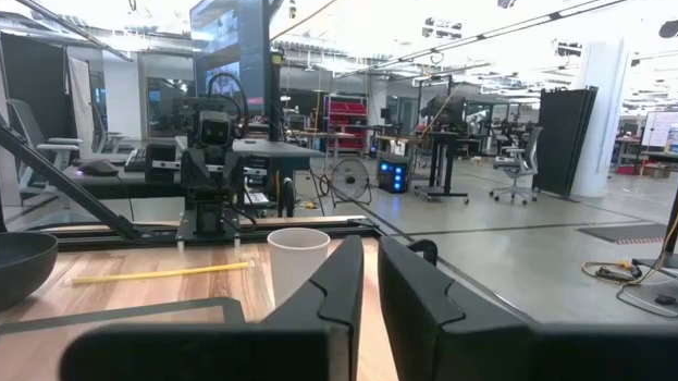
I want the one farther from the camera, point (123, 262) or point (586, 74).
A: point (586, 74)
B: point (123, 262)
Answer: A: point (586, 74)
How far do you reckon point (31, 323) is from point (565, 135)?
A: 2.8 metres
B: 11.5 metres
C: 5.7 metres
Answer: C: 5.7 metres
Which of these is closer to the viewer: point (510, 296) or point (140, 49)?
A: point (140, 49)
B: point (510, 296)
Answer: B: point (510, 296)
